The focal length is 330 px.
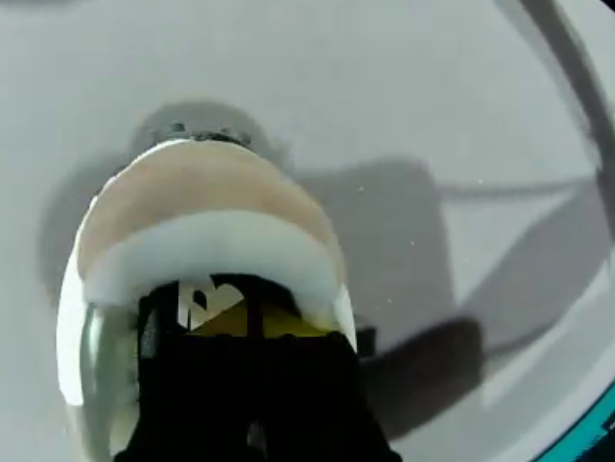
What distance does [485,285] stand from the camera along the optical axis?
0.678ft

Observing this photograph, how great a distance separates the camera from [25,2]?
0.383 ft

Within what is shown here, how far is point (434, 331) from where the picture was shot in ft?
0.65

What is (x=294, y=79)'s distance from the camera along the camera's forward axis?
0.546ft

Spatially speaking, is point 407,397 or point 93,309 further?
point 407,397

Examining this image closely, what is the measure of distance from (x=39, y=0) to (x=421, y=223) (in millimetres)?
285

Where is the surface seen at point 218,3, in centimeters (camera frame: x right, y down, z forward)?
(-4.9, -12.9, 15.3)

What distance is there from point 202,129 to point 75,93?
7.8 cm

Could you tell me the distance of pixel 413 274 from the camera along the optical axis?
19.0 cm

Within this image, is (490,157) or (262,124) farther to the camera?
(490,157)

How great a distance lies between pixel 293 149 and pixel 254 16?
8.3 centimetres

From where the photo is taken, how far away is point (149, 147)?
150mm

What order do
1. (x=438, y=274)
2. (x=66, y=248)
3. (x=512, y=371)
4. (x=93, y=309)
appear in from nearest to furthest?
(x=93, y=309) < (x=66, y=248) < (x=438, y=274) < (x=512, y=371)

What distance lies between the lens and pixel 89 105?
0.14m

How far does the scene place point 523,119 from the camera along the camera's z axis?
21.3 centimetres

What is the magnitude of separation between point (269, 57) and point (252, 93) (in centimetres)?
2.4

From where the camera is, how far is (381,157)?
7.13 inches

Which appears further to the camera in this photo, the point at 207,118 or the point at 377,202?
the point at 377,202

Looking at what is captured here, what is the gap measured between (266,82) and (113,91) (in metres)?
0.08

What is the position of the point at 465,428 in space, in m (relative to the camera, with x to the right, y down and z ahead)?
(0.133, 0.166, 0.215)

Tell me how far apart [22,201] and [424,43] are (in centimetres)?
26.8

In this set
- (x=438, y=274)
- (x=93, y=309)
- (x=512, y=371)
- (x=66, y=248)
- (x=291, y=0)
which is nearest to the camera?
(x=93, y=309)

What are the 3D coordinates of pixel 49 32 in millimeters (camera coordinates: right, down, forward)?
(-154, -115, 126)
